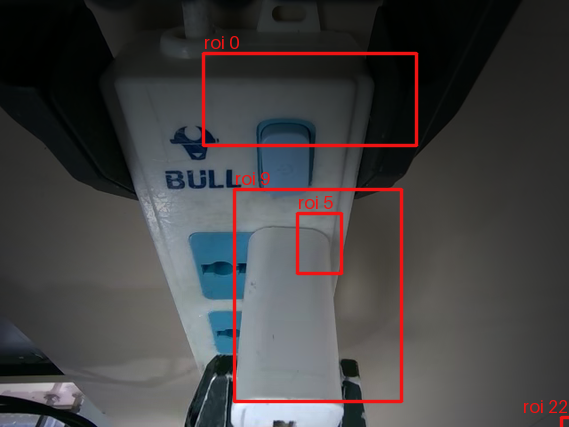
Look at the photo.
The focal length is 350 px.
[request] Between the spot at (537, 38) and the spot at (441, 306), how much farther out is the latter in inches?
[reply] Around 3.4 inches.
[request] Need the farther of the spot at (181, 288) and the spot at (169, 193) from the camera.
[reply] The spot at (181, 288).
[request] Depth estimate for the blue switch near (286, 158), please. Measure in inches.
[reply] Around 3.1 inches.
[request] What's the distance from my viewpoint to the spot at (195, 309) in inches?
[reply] Around 5.0 inches.
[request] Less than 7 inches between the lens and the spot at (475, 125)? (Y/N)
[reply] Y.
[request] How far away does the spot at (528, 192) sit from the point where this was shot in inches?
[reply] Around 5.1 inches.
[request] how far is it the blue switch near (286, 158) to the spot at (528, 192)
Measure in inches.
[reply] Around 4.1 inches.
